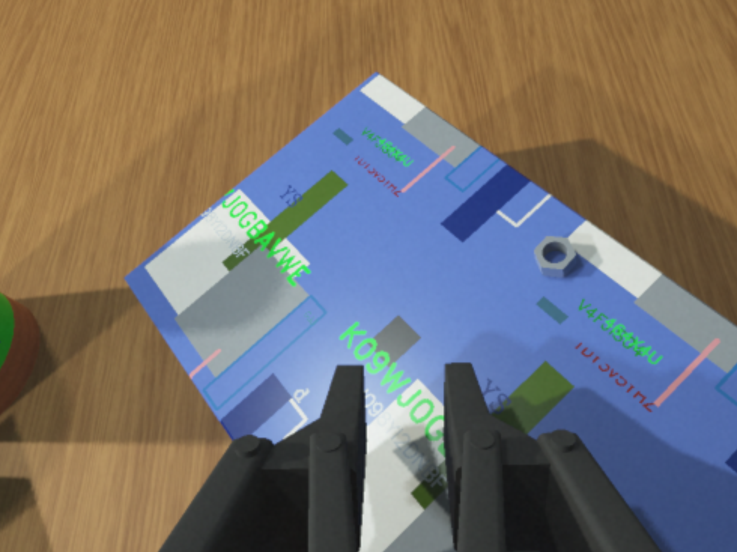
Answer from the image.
Need depth of the point at (417,92) from the camera. Answer in inches.
11.6 inches.
Calculate the distance from the box at (578,352) to the nut at (555,245). Answer in inches.
1.2 inches.
Find the distance between the point at (608,336) and the camera. Answer in inches.
6.2 inches.
At what distance from the camera does the box at (578,352) appear, in inches?
6.2 inches.
I'm trying to tell which is farther from the camera, the nut at (555,245) or the point at (262,8).
The point at (262,8).
